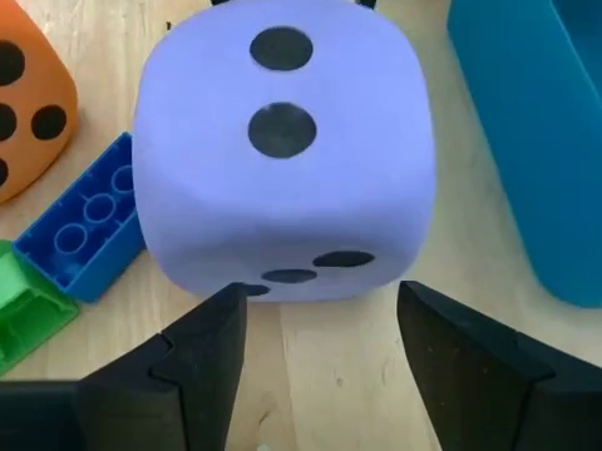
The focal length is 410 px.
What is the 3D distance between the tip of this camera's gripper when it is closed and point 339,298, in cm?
5.4

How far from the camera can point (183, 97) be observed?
103 mm

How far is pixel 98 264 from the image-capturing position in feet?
0.485

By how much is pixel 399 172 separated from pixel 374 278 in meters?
0.044

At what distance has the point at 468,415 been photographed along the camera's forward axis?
7.3 cm

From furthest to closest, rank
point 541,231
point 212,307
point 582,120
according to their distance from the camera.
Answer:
point 541,231 > point 582,120 > point 212,307

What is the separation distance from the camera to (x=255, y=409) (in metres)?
0.147

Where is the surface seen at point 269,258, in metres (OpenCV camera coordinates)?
(-0.009, 0.009, 0.108)

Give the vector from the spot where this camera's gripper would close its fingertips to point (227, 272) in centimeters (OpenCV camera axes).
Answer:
(-2.7, -0.5, 0.7)

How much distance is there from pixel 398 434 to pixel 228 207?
4.20 inches

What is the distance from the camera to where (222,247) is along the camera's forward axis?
0.329 feet

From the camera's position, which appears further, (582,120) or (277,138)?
(582,120)

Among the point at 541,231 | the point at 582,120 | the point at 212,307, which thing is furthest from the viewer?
the point at 541,231

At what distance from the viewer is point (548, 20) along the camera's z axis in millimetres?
138

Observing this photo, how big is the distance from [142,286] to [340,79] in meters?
0.116

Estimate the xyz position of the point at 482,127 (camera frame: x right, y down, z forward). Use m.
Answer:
(0.088, -0.048, 0.202)

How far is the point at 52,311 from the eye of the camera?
0.487ft

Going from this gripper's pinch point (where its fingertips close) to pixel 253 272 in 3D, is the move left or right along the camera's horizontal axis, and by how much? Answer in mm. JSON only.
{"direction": "left", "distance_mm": 19}

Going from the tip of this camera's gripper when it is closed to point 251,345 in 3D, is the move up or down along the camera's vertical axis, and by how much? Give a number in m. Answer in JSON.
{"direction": "down", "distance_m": 0.028}

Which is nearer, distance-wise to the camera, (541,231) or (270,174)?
(270,174)

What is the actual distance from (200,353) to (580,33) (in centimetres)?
26.5

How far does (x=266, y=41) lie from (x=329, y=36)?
0.018m

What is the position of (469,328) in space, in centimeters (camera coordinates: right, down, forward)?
(3.1, 1.9, 7.6)

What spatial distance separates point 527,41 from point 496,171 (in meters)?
0.059

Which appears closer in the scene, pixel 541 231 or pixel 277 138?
pixel 277 138

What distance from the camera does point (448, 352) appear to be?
0.261 ft

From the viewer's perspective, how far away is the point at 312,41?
0.374 ft
